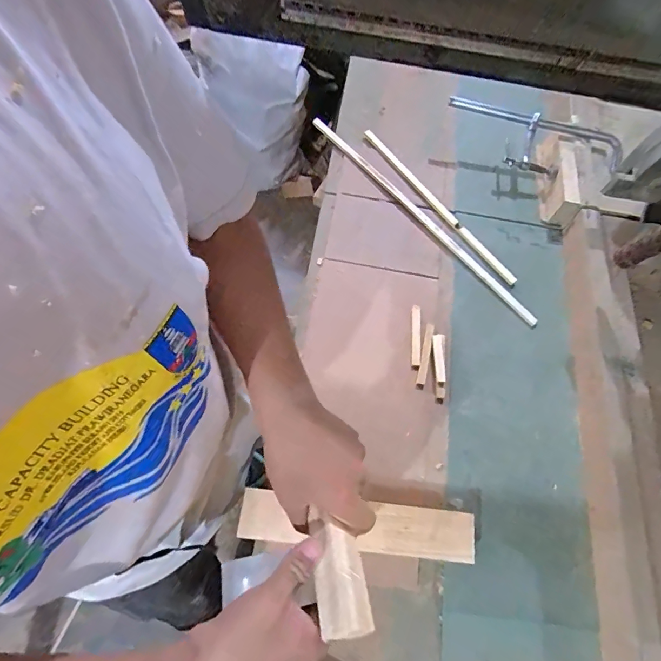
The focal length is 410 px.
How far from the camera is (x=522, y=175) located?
2.607 feet

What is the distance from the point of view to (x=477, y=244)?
74.0 cm

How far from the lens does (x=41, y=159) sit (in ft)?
0.589

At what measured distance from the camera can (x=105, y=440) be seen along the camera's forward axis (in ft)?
0.844

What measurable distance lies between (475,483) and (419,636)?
0.208 m

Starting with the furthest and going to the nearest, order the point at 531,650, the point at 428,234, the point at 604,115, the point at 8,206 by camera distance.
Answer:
the point at 604,115, the point at 428,234, the point at 531,650, the point at 8,206

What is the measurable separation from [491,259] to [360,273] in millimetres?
240

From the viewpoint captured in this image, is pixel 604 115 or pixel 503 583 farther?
pixel 604 115

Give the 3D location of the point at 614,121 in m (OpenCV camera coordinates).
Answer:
(0.598, -0.439, 0.829)

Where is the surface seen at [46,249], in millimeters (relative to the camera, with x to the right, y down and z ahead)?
(-122, -35, 182)

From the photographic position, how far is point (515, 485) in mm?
569

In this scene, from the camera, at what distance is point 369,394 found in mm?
630

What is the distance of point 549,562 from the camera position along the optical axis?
52.1 centimetres

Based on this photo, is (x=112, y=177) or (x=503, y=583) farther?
(x=503, y=583)

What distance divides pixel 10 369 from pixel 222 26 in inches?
11.32

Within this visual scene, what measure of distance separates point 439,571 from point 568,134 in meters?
0.799

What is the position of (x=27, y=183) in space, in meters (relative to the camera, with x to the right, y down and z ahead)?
(-0.124, -0.060, 0.174)

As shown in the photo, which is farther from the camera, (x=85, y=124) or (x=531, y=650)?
(x=531, y=650)

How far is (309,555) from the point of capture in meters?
0.334

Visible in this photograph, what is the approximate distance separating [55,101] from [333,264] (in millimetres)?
551

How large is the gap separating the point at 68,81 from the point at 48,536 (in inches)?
10.15

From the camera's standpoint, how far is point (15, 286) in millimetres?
173

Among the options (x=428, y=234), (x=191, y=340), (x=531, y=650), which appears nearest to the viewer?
(x=191, y=340)
